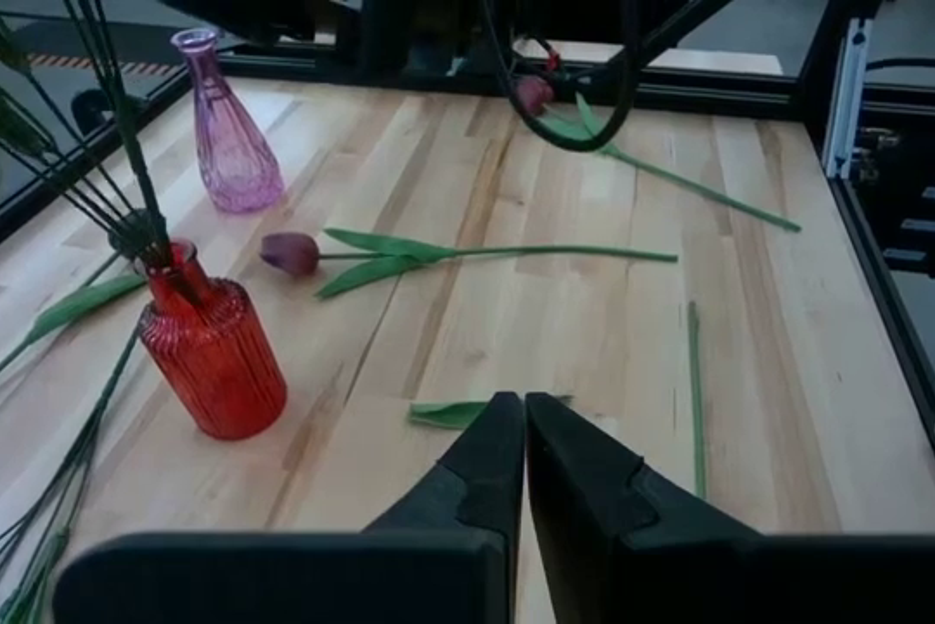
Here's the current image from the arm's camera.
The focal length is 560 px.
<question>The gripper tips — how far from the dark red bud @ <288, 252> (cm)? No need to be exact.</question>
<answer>The Euclidean distance from the gripper fingertips to the dark red bud @ <288, 252> is 37 cm.</answer>
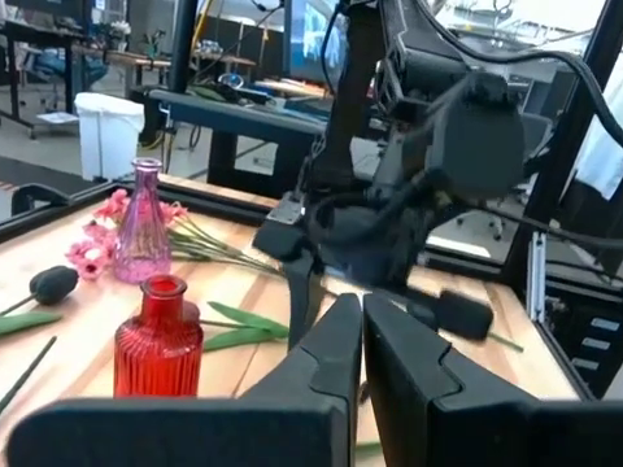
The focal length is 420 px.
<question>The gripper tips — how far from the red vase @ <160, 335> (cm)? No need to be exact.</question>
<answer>The Euclidean distance from the gripper fingertips to the red vase @ <160, 335> is 20 cm.</answer>
